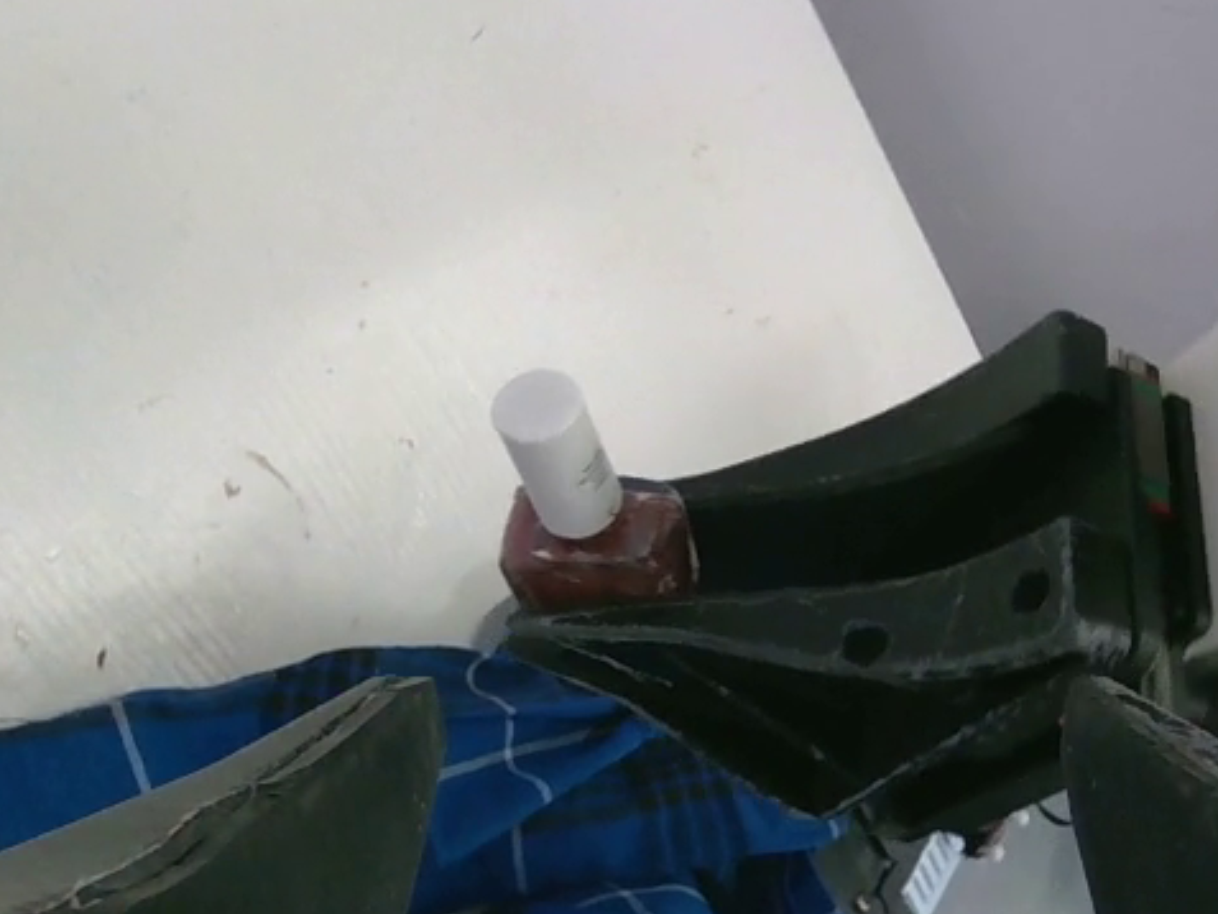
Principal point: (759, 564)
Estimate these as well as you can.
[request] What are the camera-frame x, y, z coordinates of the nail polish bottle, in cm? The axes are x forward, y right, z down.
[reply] 21.0, -3.0, -0.6
